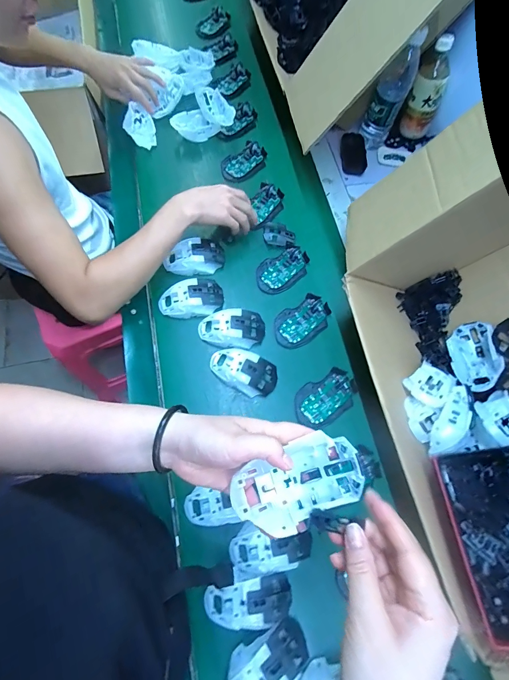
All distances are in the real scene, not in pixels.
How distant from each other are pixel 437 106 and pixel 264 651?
1053 mm

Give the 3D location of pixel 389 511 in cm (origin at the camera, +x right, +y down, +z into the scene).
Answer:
(9.7, 12.3, 24.0)

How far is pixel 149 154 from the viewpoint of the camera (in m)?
0.749

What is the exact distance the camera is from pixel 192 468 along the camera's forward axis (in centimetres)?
28.9

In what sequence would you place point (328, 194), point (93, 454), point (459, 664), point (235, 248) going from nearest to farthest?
point (93, 454) → point (459, 664) → point (235, 248) → point (328, 194)

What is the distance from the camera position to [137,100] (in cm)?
76.5

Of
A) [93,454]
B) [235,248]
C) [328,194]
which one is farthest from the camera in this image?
[328,194]

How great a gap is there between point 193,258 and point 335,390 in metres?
0.353

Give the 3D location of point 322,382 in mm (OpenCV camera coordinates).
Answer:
(119, 74, 579)

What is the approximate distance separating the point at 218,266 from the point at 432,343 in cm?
41.2

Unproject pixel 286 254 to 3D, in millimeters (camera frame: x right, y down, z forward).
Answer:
(63, -169, 660)

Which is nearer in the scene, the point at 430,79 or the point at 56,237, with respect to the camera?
the point at 56,237

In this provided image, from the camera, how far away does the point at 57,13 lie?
0.975 meters

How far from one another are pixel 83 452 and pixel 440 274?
602 mm

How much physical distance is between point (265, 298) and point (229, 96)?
58.4 centimetres

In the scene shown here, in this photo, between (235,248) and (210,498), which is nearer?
(210,498)

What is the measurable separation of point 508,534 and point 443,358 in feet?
0.843

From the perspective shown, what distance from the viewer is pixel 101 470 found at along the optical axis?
0.297 meters

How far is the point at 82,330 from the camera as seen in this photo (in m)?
0.895

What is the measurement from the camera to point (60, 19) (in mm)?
995

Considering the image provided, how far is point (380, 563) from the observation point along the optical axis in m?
0.254

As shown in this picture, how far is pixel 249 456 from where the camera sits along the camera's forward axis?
0.272 metres

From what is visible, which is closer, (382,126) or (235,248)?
(235,248)
